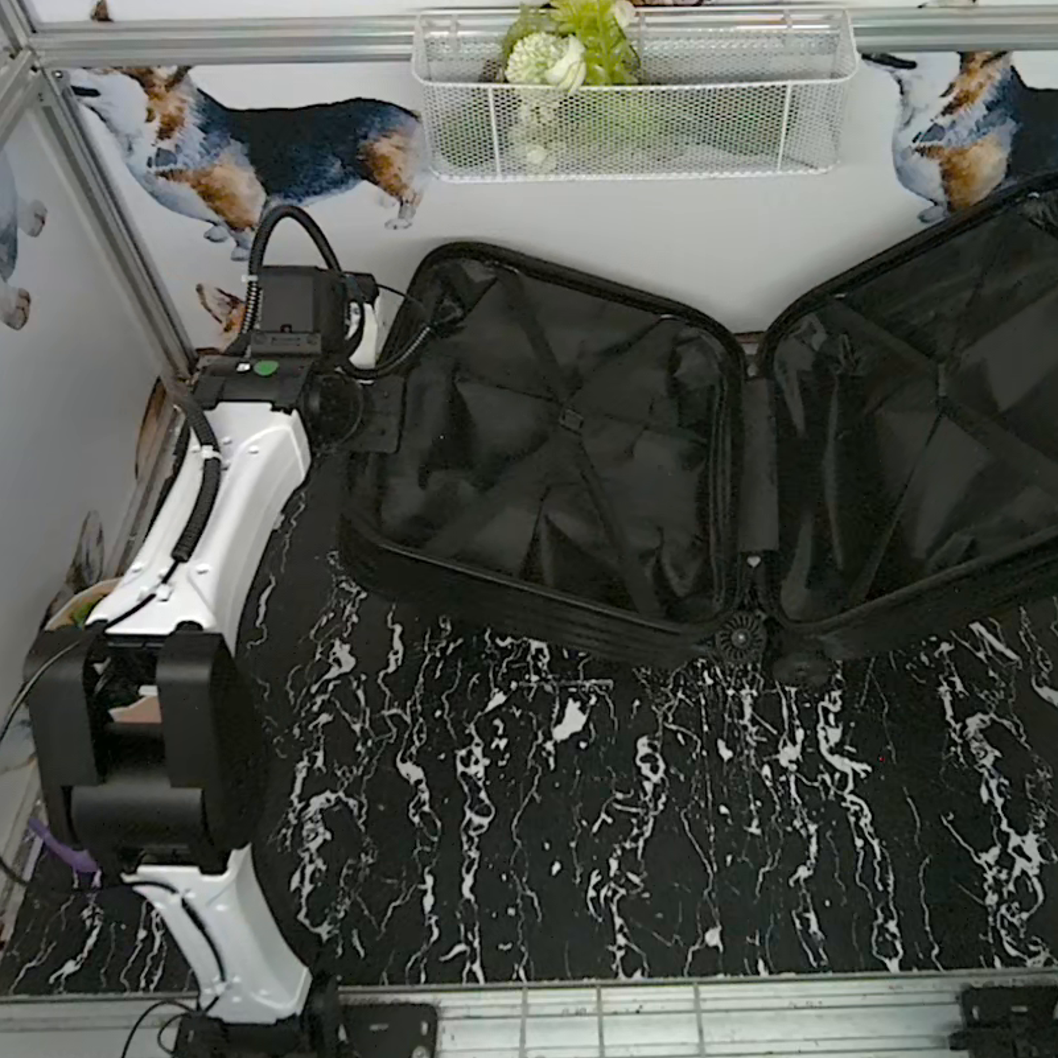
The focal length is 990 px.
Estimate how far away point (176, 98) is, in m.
1.008
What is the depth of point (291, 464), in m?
0.620
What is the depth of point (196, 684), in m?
0.467
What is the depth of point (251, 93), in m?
1.017
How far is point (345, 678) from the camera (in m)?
0.965
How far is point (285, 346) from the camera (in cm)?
69.7
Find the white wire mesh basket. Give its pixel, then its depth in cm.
(492, 112), 87.6 cm
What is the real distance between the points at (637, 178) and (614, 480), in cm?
32.1
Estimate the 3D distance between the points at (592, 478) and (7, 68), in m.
0.659
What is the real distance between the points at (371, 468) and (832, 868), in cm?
53.4
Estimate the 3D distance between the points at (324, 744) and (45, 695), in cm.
47.8
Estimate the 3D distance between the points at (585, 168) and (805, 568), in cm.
42.9
